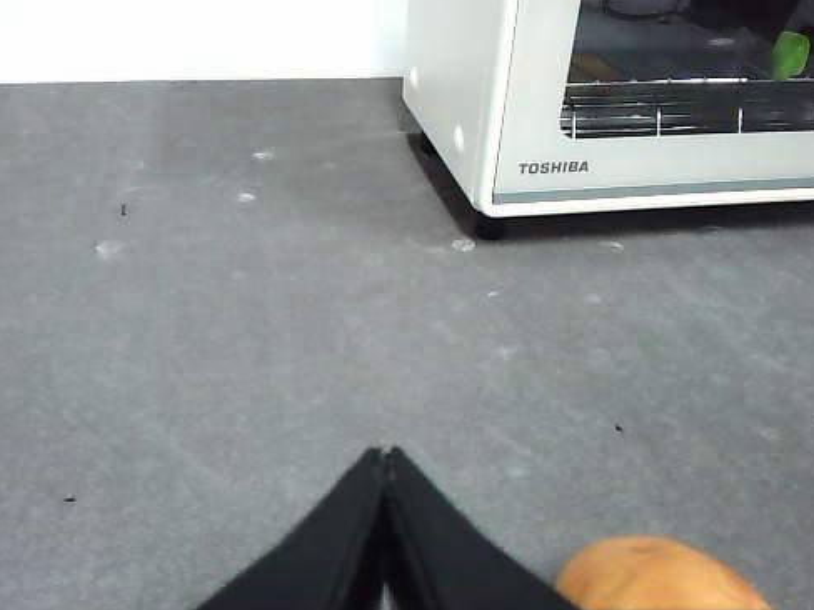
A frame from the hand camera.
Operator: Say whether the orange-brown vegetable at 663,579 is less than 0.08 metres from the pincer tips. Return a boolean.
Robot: false
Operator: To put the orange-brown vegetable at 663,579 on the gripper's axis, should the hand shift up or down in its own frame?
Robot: down
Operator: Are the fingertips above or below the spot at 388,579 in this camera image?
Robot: above
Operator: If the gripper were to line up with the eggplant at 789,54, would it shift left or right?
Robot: right
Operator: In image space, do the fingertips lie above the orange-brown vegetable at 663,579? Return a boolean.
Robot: true
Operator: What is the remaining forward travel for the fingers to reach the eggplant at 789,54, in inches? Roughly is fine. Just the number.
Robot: 13
